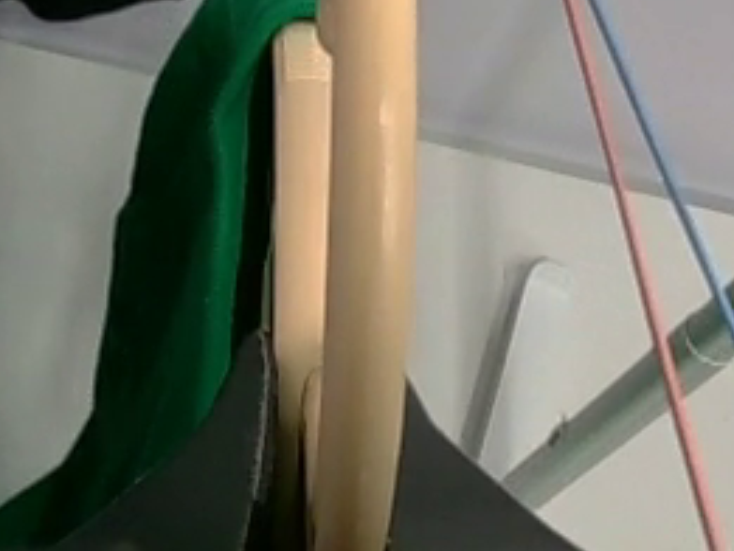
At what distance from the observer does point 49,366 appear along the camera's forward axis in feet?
2.01

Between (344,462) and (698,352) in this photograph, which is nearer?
(344,462)

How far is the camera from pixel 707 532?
650 millimetres

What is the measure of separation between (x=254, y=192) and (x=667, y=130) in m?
0.65

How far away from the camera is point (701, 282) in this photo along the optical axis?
0.80 m

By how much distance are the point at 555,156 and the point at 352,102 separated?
0.76m

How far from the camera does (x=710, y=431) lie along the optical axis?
2.407 ft

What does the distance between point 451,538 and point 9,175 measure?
62.6cm

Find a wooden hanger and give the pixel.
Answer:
[364,108]

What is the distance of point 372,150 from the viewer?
0.251 feet

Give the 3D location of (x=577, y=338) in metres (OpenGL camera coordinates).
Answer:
(0.140, -0.042, -0.739)

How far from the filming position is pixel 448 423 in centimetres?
67.4

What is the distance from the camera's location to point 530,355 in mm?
696

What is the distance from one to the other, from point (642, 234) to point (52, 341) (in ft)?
1.40

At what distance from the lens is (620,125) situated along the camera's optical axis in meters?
0.79

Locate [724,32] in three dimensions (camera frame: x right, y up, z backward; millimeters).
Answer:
(231, 158, -710)
